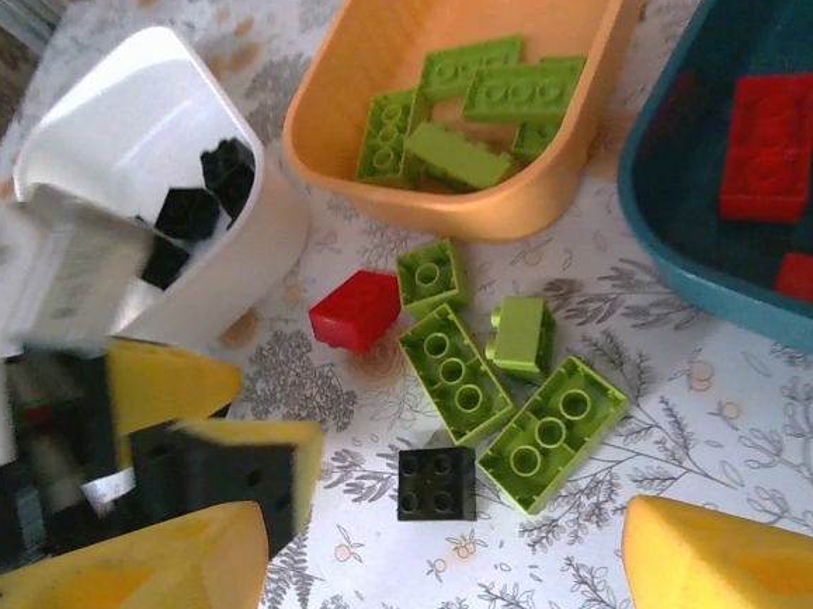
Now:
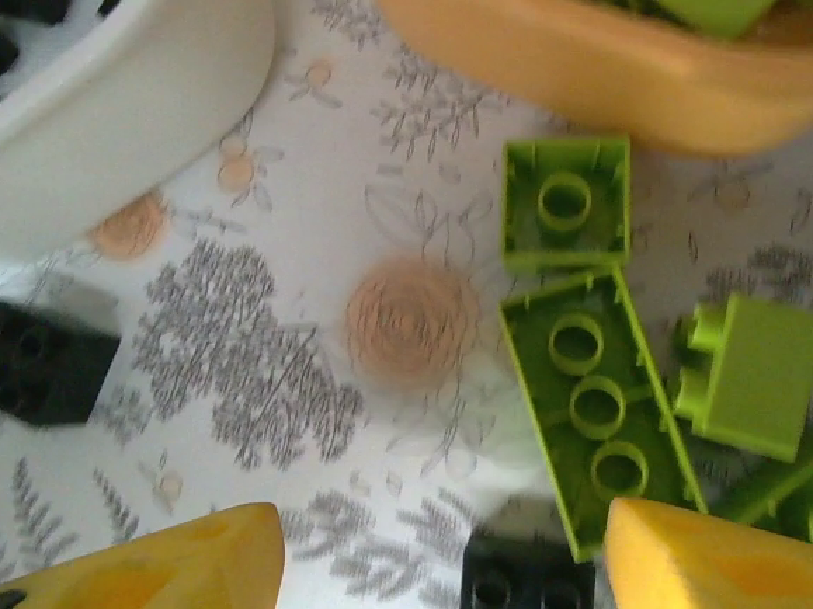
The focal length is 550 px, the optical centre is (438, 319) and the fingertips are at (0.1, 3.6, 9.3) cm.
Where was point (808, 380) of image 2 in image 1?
[536, 329]
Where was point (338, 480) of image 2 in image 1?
[345, 442]
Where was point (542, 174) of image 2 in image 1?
[416, 266]
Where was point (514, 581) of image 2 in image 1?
[421, 461]
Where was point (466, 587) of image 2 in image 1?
[400, 468]
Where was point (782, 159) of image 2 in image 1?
[556, 234]
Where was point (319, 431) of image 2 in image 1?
[335, 417]
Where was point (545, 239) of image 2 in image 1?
[421, 295]
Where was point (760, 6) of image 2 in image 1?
[502, 172]
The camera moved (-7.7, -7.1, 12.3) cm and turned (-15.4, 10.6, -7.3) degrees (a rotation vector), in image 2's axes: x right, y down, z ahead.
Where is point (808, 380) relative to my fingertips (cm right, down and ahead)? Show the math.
Same point in image 1: (536, 329)
Lens distortion: small
Without the rotation = (536, 329) rotated by (15.4, -10.6, 7.3) degrees = (442, 185)
Shift in x = 442 - 808 = -366 px
Pixels from centre = 442 - 438 = 4 px
Depth = (focal length * move right - pixels from centre * move ahead) / shift = (550 * (-7.7) - 4 * 12.3) / (-366) = (-4235 - 49.2) / (-366) = -4284.2 / (-366) = 11.7 cm
Right of the camera = (x - centre x) * depth / focal length = (808 - 438) * 11.7 / 550 = 7.9 cm
Down from the camera = (y - centre y) * depth / focal length = (380 - 319) * 11.7 / 550 = 1.3 cm
Offset = (right, down, depth) - fingertips = (7.9, 1.3, 11.7) - (0.1, 3.6, 9.3) = (7.8, -2.3, 2.4) cm
If I closed now, would that point be between the fingertips? no
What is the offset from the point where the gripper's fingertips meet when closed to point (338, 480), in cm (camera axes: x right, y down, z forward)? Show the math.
Same point in image 1: (345, 442)
Lens distortion: small
Without the rotation = (345, 442) rotated by (15.4, -10.6, 7.3) degrees = (232, 275)
Shift in y = 275 - 480 = -205 px
Pixels from centre = 275 - 319 = -44 px
Depth = (focal length * move down - pixels from centre * move ahead) / shift = (550 * (-7.1) - (-44) * 12.3) / (-205) = (-3905 - (-541.2)) / (-205) = -3363.8 / (-205) = 16.4 cm
Right of the camera = (x - centre x) * depth / focal length = (338 - 438) * 16.4 / 550 = -3.0 cm
Down from the camera = (y - centre y) * depth / focal length = (480 - 319) * 16.4 / 550 = 4.8 cm
Offset = (right, down, depth) - fingertips = (-3.0, 4.8, 16.4) - (0.1, 3.6, 9.3) = (-3.1, 1.2, 7.1) cm
If I closed now, would that point be between the fingertips? no
